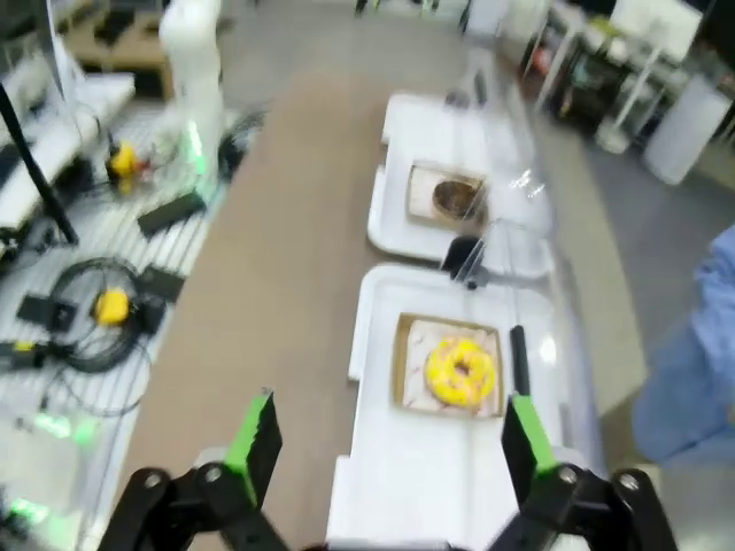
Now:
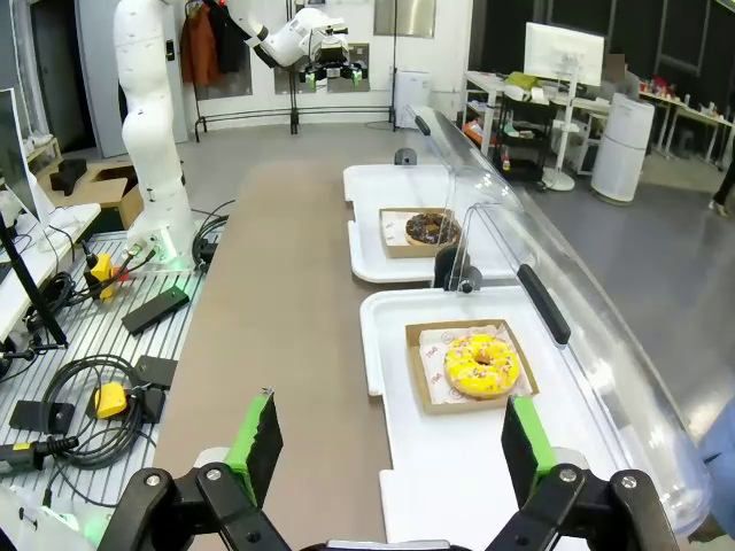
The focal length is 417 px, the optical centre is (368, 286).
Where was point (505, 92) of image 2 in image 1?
[585, 33]
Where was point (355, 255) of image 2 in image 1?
[374, 212]
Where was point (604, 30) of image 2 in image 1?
[702, 8]
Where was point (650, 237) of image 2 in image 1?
[685, 227]
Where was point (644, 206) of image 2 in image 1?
[690, 194]
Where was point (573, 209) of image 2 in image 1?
[618, 172]
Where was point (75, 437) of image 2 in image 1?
[75, 342]
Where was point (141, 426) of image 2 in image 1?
[139, 336]
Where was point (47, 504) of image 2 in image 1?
[43, 409]
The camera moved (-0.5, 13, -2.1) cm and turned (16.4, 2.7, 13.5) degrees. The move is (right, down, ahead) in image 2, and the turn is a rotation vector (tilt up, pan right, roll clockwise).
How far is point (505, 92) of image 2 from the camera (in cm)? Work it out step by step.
Match in image 1: (585, 33)
Lens distortion: too large to triangulate
Depth: about 277.9 cm
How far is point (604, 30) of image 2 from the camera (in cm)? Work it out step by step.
Match in image 1: (702, 8)
Lens distortion: too large to triangulate
Depth: about 336.3 cm
